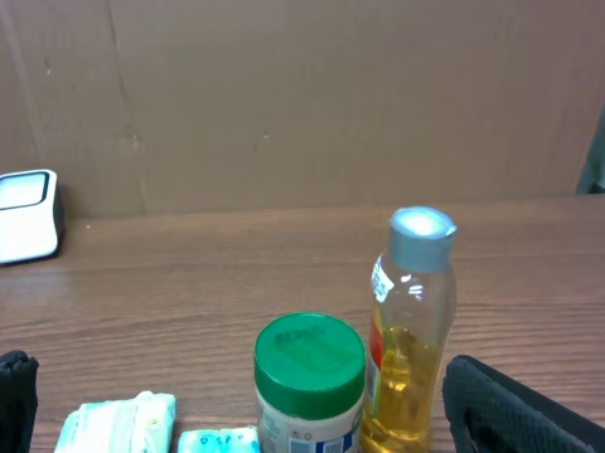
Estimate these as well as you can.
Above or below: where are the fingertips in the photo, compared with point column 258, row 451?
above
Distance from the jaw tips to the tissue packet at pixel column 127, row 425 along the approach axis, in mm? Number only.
109
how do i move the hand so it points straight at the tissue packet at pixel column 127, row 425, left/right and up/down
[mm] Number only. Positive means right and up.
-77, -153
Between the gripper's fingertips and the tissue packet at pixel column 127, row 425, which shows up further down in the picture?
the tissue packet at pixel column 127, row 425
